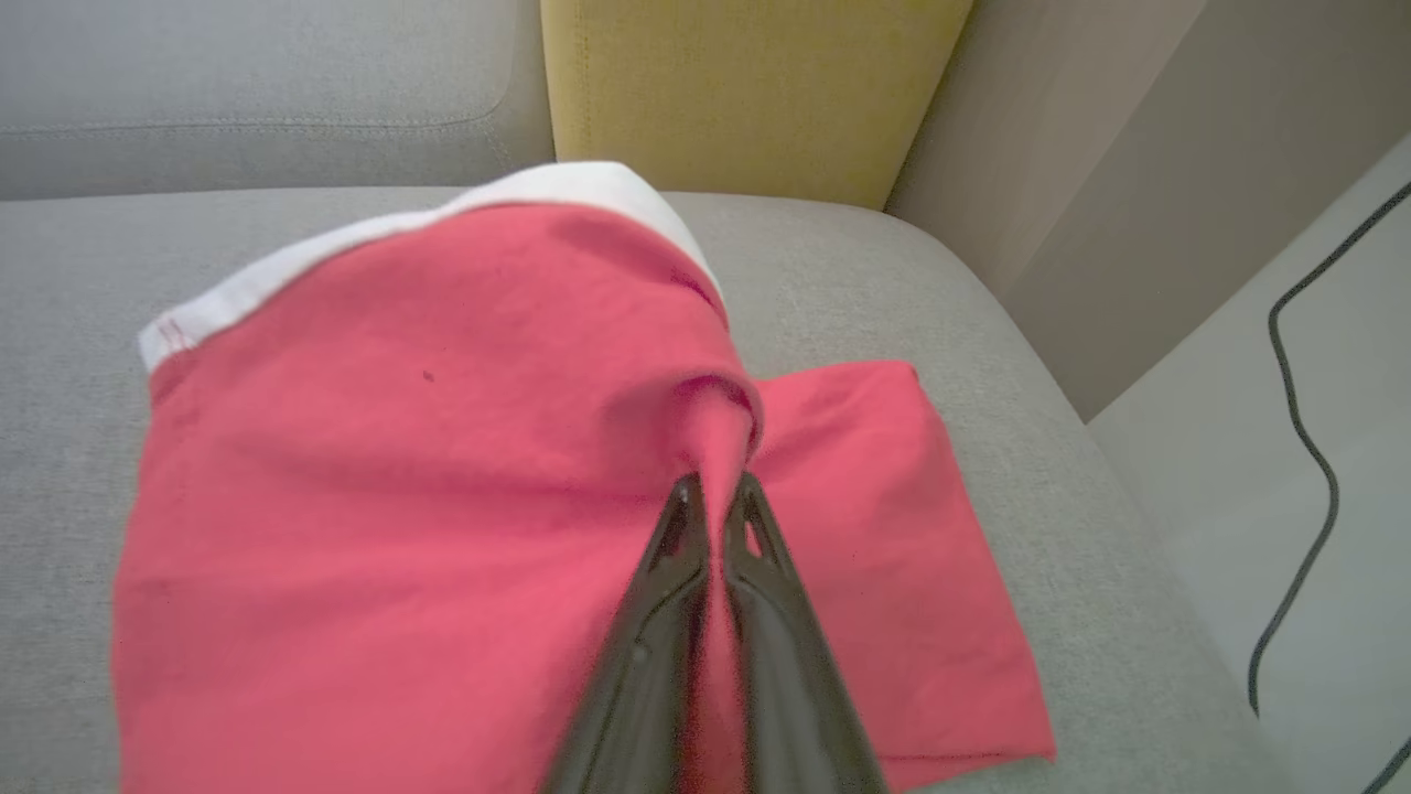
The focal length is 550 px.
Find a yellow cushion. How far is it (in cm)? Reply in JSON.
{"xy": [756, 97], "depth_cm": 42.8}
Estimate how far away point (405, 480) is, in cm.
13.5
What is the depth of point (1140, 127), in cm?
34.9
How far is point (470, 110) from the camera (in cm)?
50.1
